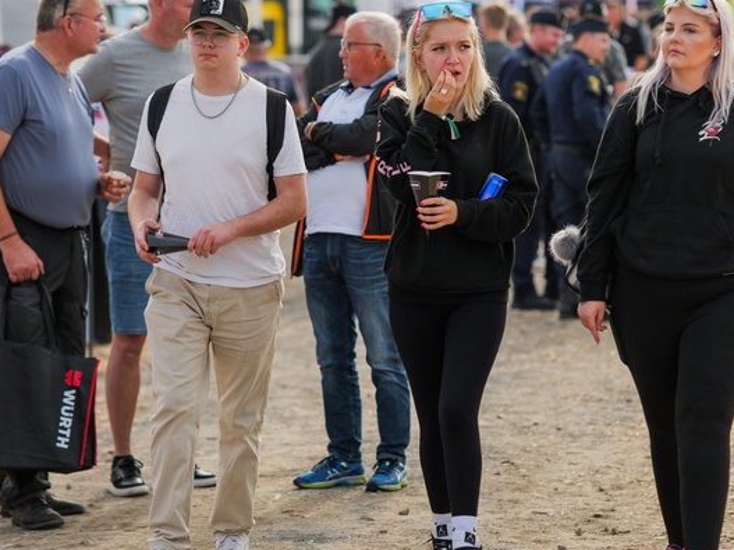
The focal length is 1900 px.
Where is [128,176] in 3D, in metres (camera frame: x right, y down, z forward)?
(-0.98, -0.41, 7.87)

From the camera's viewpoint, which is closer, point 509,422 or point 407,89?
point 407,89

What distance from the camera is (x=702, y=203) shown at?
223 inches

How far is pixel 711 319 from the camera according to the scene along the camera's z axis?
5.67 metres

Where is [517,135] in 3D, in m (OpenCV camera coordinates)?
(0.49, -0.45, 6.18)

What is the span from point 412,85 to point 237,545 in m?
1.67

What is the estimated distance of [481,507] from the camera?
7475 mm

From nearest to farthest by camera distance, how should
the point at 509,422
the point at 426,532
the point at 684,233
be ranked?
the point at 684,233 < the point at 426,532 < the point at 509,422

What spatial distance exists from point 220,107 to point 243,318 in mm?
710

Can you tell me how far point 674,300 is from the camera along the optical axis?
18.8 ft

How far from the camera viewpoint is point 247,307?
6.43 meters

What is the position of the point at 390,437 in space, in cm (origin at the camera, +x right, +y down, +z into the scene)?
(10, 68, 787)

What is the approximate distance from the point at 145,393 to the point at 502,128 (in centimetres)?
506

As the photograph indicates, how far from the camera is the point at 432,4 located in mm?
6165

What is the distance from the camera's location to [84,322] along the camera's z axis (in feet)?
25.0

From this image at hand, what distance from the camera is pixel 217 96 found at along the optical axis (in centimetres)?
641

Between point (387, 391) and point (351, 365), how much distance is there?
0.61 feet

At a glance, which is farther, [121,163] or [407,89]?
[121,163]

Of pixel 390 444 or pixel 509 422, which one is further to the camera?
pixel 509 422

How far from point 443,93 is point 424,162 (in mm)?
229

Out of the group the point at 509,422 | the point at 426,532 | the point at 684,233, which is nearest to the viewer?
the point at 684,233

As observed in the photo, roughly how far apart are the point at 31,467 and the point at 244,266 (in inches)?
55.1

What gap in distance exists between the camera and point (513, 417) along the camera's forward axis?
9.80 metres
